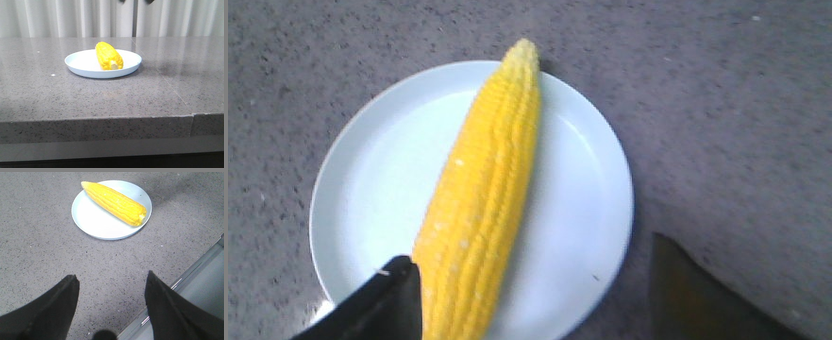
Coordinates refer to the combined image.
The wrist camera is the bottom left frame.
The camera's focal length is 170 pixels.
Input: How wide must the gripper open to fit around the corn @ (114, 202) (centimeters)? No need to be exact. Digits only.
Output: 5
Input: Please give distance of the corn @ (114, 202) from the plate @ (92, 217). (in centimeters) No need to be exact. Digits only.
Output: 7
